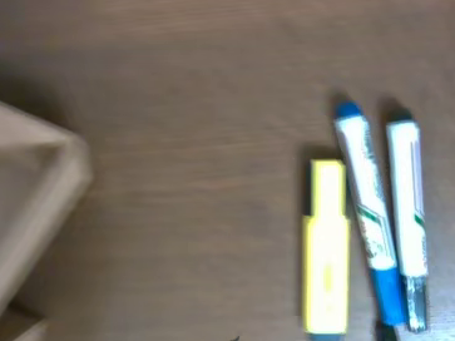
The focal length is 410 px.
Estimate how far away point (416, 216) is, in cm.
24.6
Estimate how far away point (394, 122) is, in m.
0.25
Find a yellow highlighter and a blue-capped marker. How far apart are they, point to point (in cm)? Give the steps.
Yellow highlighter: pixel (325, 310), depth ≈ 25.8 cm
Blue-capped marker: pixel (350, 120), depth ≈ 23.8 cm
Gap across the image ≈ 11.6 cm
Depth gap = 25.8 - 23.8 = 2.0 cm
Total distance = √(gap across the image² + depth gap²) = √(11.6² + 2.0²) = 11.8 cm
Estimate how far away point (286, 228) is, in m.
0.27
